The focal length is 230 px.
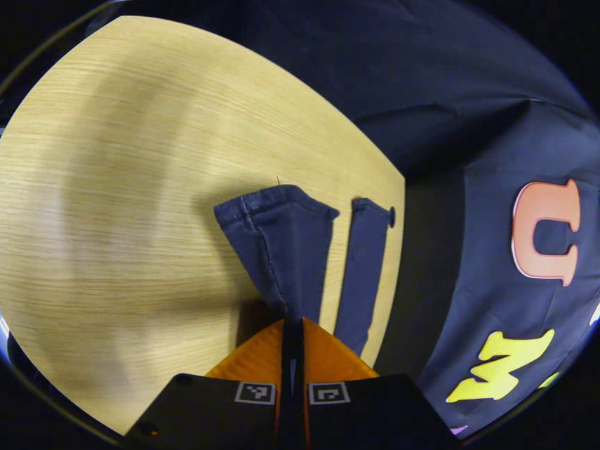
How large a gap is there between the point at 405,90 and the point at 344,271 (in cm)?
55.0

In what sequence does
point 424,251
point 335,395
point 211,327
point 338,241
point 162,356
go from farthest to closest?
point 424,251 → point 338,241 → point 211,327 → point 162,356 → point 335,395

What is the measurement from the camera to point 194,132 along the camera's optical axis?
0.135 metres

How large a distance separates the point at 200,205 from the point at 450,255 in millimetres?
549

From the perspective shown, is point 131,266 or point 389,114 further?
point 389,114

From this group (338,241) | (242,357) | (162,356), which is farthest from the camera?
(338,241)

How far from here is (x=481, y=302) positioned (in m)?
0.384

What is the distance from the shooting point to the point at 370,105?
21.09 inches

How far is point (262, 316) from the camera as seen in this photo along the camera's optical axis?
19.3cm

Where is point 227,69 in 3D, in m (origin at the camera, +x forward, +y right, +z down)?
(0.141, -0.062, -0.152)

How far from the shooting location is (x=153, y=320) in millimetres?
115

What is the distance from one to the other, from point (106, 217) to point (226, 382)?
0.117 meters

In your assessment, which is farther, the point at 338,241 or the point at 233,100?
the point at 338,241

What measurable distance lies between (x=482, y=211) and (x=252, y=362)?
1.911 feet

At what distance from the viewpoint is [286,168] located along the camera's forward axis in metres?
0.209

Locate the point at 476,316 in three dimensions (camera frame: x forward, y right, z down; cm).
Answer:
(38.1, 43.7, 25.2)

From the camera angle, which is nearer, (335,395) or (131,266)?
(335,395)

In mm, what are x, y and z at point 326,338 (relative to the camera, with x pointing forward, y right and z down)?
(113, 15, 74)

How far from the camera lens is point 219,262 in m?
0.158

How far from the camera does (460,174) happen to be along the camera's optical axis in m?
0.453

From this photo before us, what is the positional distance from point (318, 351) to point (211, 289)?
9.5 cm

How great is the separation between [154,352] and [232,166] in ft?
0.565

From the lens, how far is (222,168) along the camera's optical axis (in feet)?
0.514
